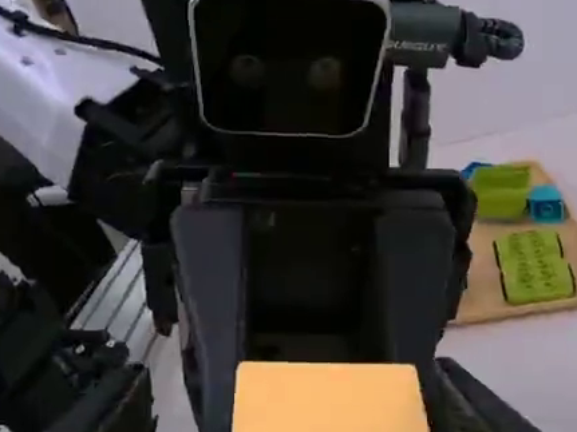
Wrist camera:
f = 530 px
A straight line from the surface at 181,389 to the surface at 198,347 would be forty-seven centimetres long.
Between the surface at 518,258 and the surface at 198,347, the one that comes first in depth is the surface at 198,347.
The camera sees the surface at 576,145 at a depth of sixty-nine centimetres.
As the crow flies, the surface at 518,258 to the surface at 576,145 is twenty-eight centimetres.
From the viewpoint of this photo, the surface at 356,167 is sixteen centimetres away.
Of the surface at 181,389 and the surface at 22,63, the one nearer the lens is the surface at 22,63.
